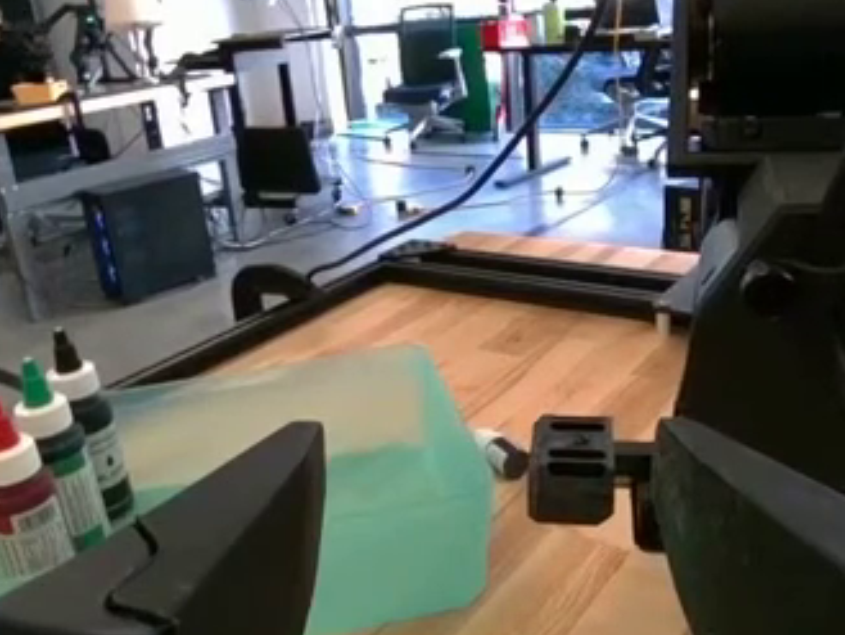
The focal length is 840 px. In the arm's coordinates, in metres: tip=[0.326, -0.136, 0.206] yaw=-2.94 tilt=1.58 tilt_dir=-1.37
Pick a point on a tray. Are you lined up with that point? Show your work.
Tray: at (360, 487)
Spot straight below the gripper: below the picture
Gap right in the picture ≈ -0.056 m
Gap up in the picture ≈ 0.352 m
Picture right, in the arm's axes = (cos(yaw), sin(yaw)) = (cos(-2.94), sin(-2.94)) = (-0.980, -0.200)
Picture up, in the arm's axes = (-sin(yaw), cos(yaw)) = (0.200, -0.980)
Move = gap right × picture right + gap up × picture up = -0.056 × (-0.980, -0.200) + 0.352 × (0.200, -0.980) = (0.125, -0.334) m
New position = tip + move = (0.326, -0.136) + (0.125, -0.334) = (0.451, -0.470) m
Length of the move = √(0.125² + (-0.334)²) = 0.357 m
Lined up (within 0.02 m)? 0.357 ≥ 0.02, so no
